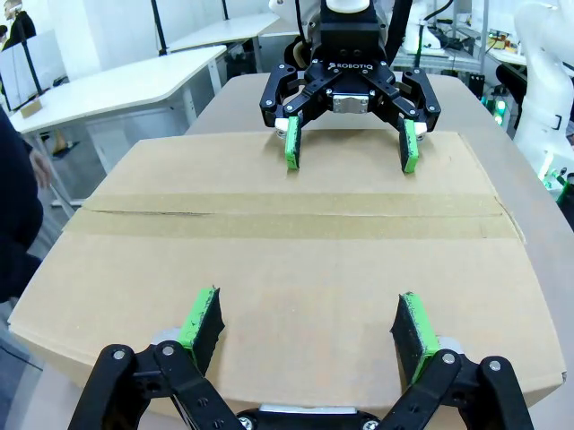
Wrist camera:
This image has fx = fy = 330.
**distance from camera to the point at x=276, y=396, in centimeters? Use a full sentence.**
The range from the camera to the point at x=276, y=396 is 12.6 centimeters.

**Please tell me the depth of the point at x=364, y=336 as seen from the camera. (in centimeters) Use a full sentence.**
From the viewpoint of this photo, the point at x=364, y=336 is 14.2 centimeters away.

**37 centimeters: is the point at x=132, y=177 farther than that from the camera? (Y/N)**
N

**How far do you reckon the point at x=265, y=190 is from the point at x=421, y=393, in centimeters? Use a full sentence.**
The straight-line distance between the point at x=265, y=190 and the point at x=421, y=393 is 18.1 centimeters.

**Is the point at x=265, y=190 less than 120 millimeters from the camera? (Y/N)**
N

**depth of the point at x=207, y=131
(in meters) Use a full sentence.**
From the viewpoint of this photo, the point at x=207, y=131 is 0.573 meters away.

